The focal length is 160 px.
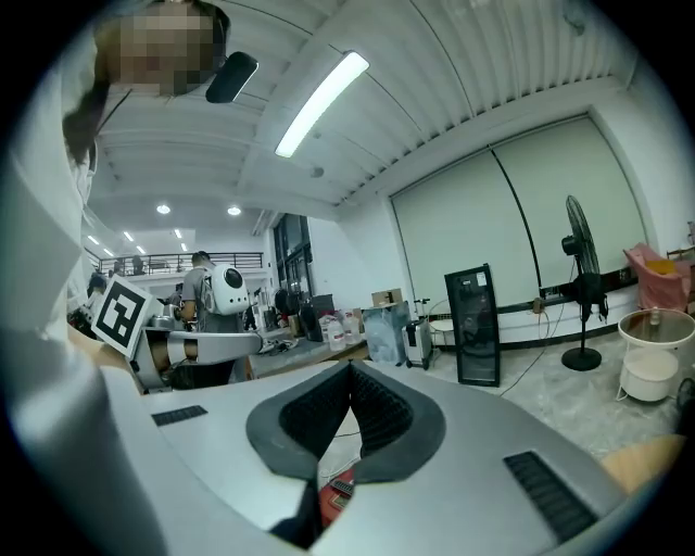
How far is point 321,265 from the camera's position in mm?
4001

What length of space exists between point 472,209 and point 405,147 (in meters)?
1.33

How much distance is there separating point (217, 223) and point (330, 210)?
608.9 centimetres

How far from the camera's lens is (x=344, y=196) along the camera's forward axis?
3.06 meters

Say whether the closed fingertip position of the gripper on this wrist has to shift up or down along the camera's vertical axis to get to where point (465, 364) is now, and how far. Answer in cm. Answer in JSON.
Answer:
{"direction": "down", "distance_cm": 72.8}

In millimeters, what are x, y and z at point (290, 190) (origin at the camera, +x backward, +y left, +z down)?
(-2535, 1043, -1544)

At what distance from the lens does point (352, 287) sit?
130.06 inches

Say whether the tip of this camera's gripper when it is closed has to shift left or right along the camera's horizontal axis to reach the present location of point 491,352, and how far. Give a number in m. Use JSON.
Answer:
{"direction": "right", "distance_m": 1.195}

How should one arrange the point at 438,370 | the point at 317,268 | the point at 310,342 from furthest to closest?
the point at 317,268, the point at 310,342, the point at 438,370

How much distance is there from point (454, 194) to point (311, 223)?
3.46m

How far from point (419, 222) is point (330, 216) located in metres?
1.77

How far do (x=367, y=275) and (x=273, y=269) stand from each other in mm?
5252

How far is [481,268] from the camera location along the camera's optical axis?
3.645 feet

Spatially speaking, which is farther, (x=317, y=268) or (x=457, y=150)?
(x=317, y=268)

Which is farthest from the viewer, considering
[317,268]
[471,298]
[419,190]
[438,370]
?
[317,268]

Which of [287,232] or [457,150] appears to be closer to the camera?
[457,150]

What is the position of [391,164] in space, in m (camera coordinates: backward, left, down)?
(-2.332, -0.675, -1.902)

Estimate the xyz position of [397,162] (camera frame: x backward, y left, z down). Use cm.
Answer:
(-224.6, -76.3, -188.8)

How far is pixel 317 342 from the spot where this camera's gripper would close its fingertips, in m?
3.14

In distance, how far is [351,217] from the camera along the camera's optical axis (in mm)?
3190

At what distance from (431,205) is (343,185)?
1562 millimetres

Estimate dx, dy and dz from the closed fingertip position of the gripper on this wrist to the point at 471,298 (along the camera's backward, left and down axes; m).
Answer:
(-1.080, -1.026, 0.104)

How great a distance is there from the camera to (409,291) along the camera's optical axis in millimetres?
2526

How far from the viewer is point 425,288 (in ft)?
8.00

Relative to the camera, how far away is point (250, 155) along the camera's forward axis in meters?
1.49

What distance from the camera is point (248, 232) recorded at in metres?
6.95

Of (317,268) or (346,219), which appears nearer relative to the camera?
(346,219)
